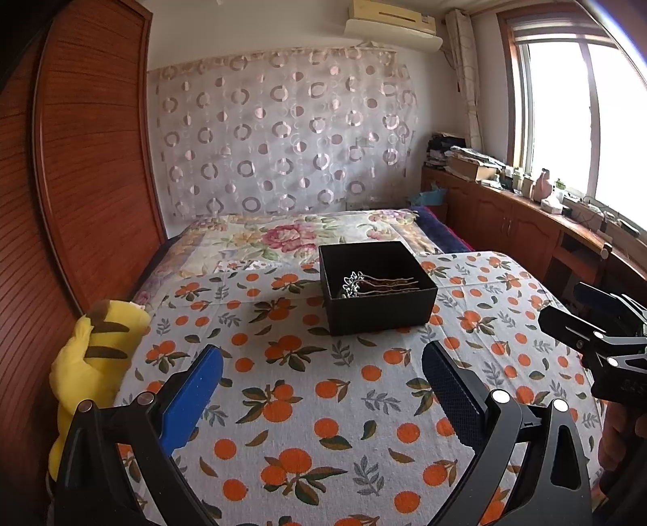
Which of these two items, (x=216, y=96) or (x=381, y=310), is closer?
(x=381, y=310)

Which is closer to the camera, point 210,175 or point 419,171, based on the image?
point 210,175

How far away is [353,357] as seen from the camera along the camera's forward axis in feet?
0.84

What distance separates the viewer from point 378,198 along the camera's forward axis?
215.7cm

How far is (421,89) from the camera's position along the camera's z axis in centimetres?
165.9

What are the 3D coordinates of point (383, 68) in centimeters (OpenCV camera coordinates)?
(51.8, -177.3, 153.9)

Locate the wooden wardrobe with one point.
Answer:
(73, 170)

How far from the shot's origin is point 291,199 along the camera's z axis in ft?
6.82

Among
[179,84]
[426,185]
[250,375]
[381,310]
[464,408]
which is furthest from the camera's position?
[426,185]

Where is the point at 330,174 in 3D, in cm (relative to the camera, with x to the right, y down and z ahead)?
(6.4, -86.8, 201.5)

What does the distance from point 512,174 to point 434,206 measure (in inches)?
28.15

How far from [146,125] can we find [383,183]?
74.49 inches

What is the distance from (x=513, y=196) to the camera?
3.947ft

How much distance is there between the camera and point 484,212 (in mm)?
1407

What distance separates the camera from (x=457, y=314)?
0.30 metres

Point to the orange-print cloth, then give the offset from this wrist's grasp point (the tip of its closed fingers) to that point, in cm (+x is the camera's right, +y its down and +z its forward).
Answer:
[307, 409], offset (-1.4, 8.9, 7.5)

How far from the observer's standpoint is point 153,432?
0.05 m

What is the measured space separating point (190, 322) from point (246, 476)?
0.22 metres

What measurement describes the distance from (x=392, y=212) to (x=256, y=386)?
1.42 meters
